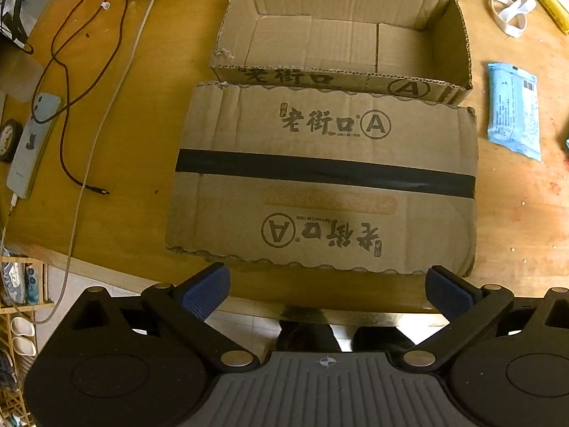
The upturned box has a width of 130 millimetres.
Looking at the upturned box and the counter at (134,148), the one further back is the counter.
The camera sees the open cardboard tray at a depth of 325 millimetres.
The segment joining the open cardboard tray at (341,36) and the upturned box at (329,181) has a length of 210 millimetres.
